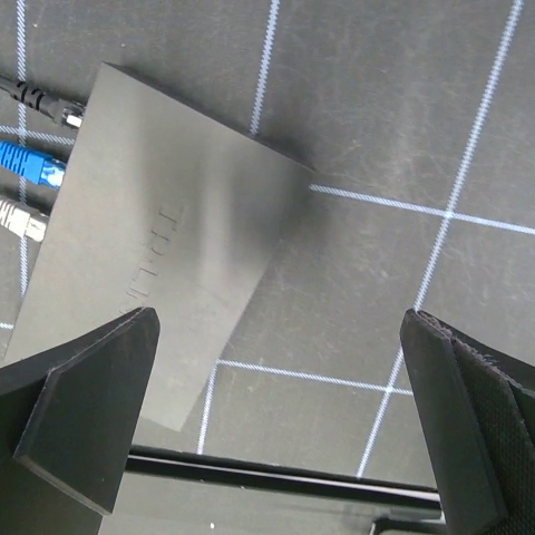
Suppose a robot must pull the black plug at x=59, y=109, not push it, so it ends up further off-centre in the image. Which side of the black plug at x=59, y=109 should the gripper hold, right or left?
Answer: left
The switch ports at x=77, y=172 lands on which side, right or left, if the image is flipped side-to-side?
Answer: right
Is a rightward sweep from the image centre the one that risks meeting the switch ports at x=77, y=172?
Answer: no
